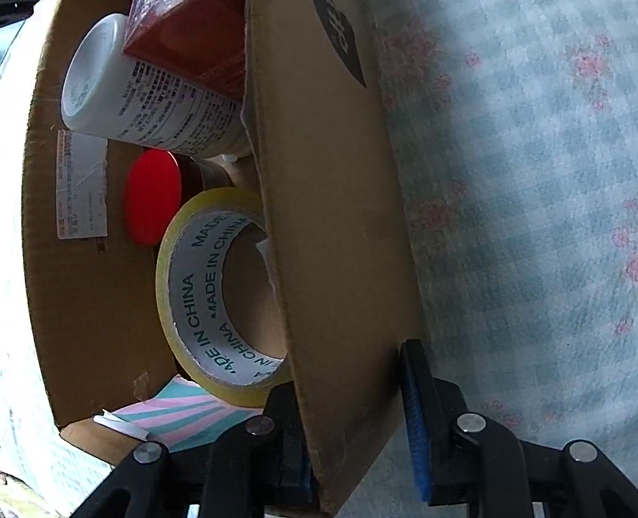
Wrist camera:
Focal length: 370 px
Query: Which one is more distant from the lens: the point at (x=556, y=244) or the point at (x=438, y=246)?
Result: the point at (x=438, y=246)
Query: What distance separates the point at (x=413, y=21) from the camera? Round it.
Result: 47 centimeters
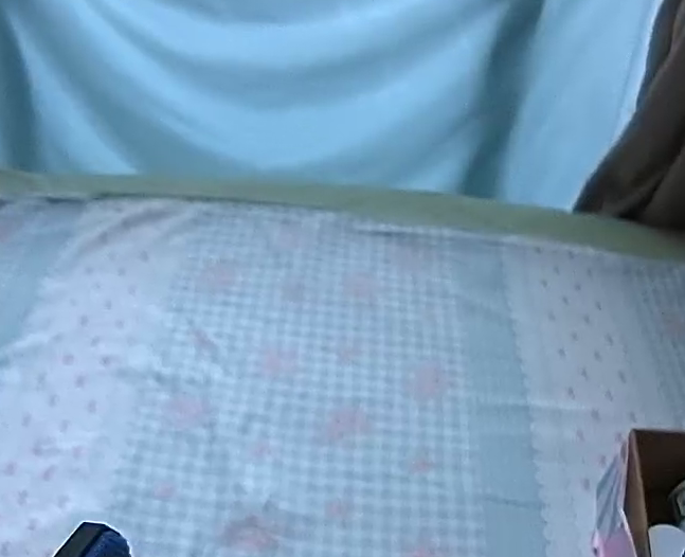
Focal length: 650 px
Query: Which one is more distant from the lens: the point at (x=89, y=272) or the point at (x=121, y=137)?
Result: the point at (x=121, y=137)
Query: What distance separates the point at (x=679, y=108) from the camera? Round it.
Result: 89 centimeters
